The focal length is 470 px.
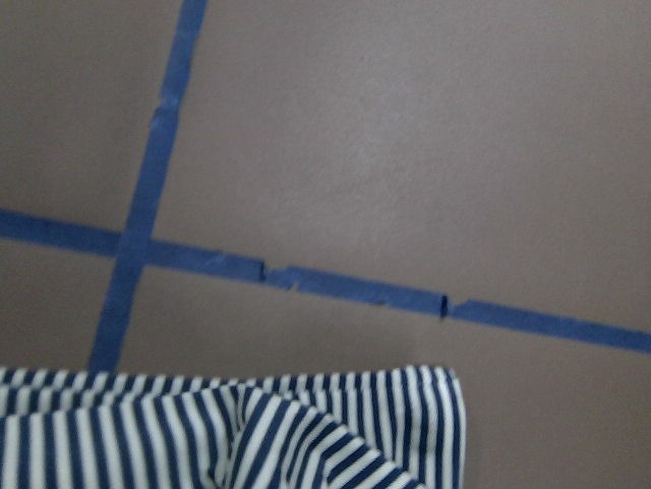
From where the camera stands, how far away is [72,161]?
0.573 ft

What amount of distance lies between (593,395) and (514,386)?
0.040 metres

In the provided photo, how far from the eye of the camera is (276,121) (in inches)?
7.89

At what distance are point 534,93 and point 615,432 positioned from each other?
16.5cm

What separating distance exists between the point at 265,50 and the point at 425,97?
7.7cm

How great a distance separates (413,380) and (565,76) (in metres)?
0.184

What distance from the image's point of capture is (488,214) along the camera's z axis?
215 millimetres

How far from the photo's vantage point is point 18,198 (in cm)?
16.6

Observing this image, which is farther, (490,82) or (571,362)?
(490,82)

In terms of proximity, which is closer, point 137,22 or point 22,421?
point 22,421

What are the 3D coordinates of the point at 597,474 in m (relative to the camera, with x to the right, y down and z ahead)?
(0.113, 0.097, 0.196)

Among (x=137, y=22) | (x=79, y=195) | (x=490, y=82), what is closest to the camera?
(x=79, y=195)

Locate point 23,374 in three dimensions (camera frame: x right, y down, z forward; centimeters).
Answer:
(-9.8, 4.3, 15.2)

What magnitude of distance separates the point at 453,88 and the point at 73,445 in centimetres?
21.4

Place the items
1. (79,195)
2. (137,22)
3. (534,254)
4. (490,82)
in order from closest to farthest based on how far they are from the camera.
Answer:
1. (79,195)
2. (137,22)
3. (534,254)
4. (490,82)

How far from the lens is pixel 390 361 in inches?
7.30

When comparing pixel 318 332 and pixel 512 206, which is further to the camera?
pixel 512 206

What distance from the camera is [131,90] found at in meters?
0.188

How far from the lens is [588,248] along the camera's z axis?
0.225m

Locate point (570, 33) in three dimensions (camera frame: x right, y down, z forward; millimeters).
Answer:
(135, -116, 261)

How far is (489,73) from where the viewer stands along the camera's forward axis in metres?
0.238

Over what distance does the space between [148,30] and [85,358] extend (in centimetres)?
13.3

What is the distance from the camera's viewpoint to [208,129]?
0.191 m
